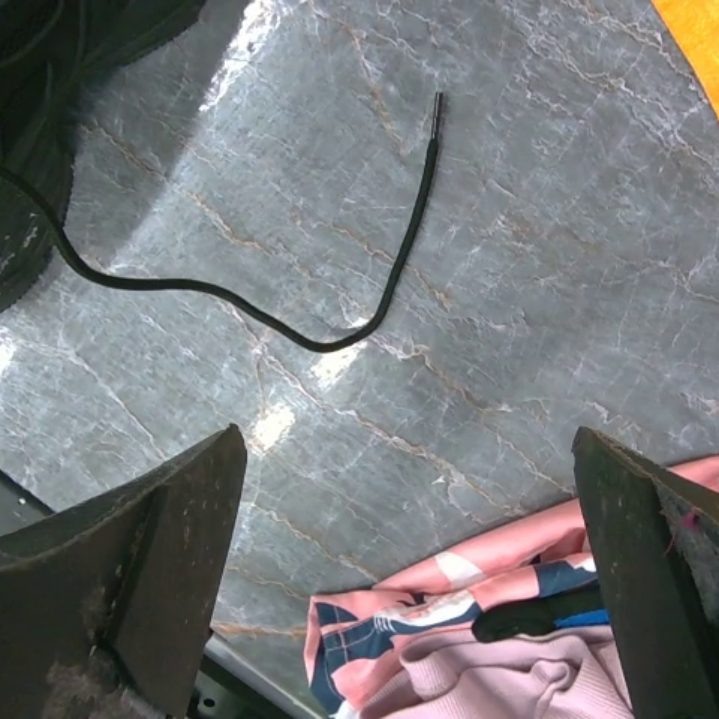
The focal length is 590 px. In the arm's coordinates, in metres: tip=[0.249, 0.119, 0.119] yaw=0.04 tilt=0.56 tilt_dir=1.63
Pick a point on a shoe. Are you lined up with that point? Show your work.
Shoe: at (17, 59)
Going straight down, the gripper lands at: (412, 334)
Offset right in the image ≈ -0.106 m
Offset up in the image ≈ 0.096 m
Image right, in the arm's axes = (cos(yaw), sin(yaw)) = (cos(0.04), sin(0.04)) = (0.999, 0.040)
Image up, in the arm's axes = (-sin(yaw), cos(yaw)) = (-0.040, 0.999)
Move = offset right × image right + offset up × image up = -0.106 × (0.999, 0.040) + 0.096 × (-0.040, 0.999) = (-0.110, 0.092) m
Target = tip + move = (0.249, 0.119) + (-0.110, 0.092) = (0.139, 0.211) m
Length of the move = √((-0.110)² + 0.092²) = 0.143 m
Lined up (within 0.02 m)? 0.143 ≥ 0.02, so no
